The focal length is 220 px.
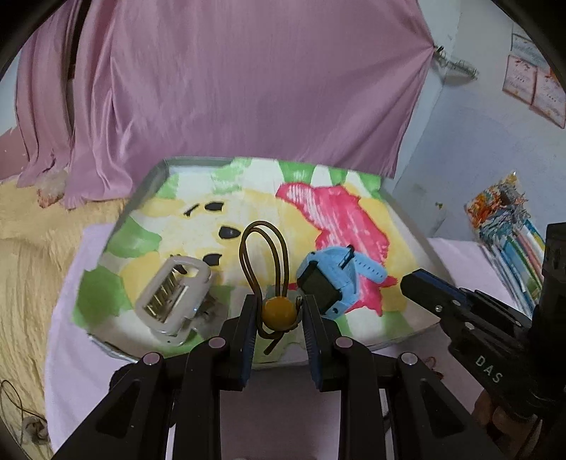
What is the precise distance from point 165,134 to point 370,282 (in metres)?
0.78

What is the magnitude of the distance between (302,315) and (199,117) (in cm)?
80.6

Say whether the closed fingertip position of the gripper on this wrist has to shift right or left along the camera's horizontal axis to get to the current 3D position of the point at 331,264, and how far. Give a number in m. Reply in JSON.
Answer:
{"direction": "right", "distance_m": 0.039}

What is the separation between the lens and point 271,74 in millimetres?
628

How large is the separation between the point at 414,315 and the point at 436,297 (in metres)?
0.10

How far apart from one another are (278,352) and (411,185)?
54.75 inches

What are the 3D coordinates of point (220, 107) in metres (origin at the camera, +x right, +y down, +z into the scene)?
(-0.220, -0.512, 0.664)

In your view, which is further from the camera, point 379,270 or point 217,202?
point 217,202

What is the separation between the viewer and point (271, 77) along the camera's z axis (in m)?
0.64

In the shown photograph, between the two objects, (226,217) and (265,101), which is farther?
(265,101)

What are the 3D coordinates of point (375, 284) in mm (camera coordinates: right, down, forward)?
(102, 40, 213)

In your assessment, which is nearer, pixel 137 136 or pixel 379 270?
pixel 379 270

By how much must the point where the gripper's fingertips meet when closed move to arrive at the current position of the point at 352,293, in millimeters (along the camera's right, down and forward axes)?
(54, 0, 23)

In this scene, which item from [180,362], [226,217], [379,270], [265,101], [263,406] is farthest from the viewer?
[265,101]

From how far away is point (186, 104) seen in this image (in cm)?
60.7

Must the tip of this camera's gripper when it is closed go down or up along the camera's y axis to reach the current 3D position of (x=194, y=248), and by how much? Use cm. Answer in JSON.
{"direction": "up", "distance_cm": 3.3}

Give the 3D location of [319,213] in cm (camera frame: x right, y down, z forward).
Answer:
(5.2, -4.3, 27.8)

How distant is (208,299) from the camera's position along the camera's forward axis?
0.14m

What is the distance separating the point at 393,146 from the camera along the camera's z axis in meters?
0.96

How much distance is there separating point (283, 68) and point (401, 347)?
89.8 cm

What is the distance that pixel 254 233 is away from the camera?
0.738ft

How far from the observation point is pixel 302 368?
0.459 ft

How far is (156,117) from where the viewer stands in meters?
0.58

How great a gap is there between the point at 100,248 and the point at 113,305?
0.09 m

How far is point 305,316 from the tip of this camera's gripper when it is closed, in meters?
0.03

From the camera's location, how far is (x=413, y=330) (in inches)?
6.97

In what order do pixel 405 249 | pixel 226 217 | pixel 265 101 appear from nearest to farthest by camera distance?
pixel 226 217, pixel 405 249, pixel 265 101
